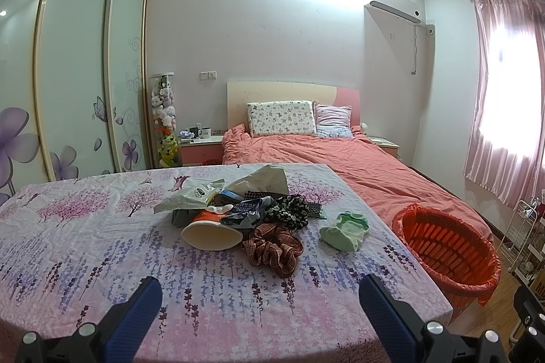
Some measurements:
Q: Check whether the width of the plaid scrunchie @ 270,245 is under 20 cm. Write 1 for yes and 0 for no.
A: 1
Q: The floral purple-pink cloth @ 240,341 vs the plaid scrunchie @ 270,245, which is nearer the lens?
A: floral purple-pink cloth
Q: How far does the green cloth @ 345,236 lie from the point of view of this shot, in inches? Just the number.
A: 13.5
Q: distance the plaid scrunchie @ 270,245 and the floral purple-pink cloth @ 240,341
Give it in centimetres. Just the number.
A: 13.7
